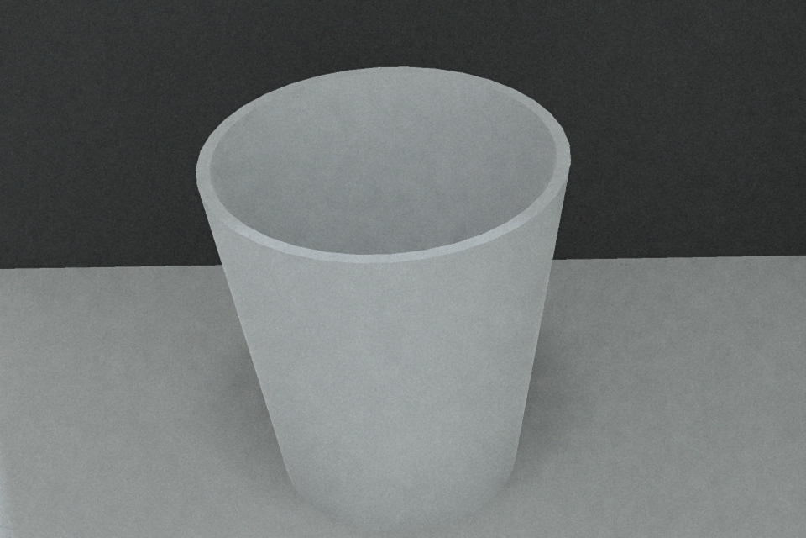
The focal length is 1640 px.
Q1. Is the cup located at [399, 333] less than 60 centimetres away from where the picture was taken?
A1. Yes.

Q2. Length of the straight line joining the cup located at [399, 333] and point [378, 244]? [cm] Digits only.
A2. 7.5

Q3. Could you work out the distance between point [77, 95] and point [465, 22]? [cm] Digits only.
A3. 11.0

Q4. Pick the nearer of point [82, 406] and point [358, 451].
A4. point [358, 451]

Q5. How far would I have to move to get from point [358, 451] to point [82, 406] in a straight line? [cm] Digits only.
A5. 9.8

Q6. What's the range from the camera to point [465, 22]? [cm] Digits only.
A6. 43.9

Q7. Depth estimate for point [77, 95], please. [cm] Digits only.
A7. 45.6

